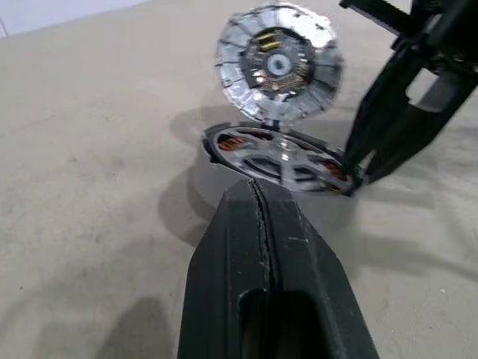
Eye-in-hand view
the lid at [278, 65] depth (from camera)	7.9 inches
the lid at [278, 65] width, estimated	2.9 inches
